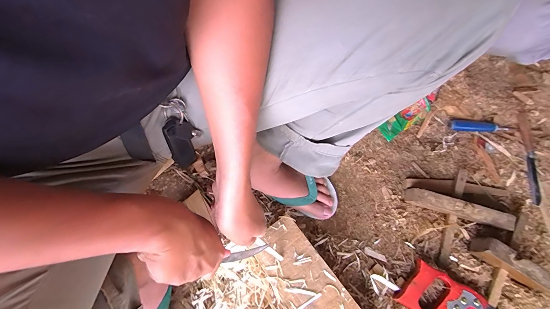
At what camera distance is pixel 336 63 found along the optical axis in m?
0.290

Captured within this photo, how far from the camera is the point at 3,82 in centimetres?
15.2

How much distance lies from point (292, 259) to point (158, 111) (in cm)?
33.3

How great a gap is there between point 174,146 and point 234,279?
293 millimetres

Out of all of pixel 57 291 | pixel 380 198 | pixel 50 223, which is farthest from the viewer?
pixel 380 198

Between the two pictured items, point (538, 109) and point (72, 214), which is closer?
point (72, 214)

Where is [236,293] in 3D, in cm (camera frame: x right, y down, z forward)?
(-6.9, 25.1, 50.5)

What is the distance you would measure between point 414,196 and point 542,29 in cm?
38.8

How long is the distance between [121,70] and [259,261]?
410 millimetres

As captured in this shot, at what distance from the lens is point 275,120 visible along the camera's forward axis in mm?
356

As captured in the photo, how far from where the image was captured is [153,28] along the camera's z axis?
195 millimetres

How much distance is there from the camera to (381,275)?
52.0cm

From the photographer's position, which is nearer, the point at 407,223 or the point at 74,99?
the point at 74,99

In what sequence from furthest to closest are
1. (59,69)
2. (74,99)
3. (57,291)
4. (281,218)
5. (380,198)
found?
(380,198)
(281,218)
(57,291)
(74,99)
(59,69)

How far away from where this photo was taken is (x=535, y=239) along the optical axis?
0.545 metres

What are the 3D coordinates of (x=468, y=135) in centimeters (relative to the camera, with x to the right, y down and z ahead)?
(44.1, -4.4, 64.0)

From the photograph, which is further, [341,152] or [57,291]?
[341,152]

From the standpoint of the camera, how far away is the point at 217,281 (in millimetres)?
514

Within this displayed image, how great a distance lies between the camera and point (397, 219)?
0.580 meters

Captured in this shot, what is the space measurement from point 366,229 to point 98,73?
534mm

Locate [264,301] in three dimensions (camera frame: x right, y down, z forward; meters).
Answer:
(-0.019, 0.257, 0.491)

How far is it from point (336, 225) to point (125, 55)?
50.1cm

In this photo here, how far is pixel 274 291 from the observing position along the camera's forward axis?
48.9 cm
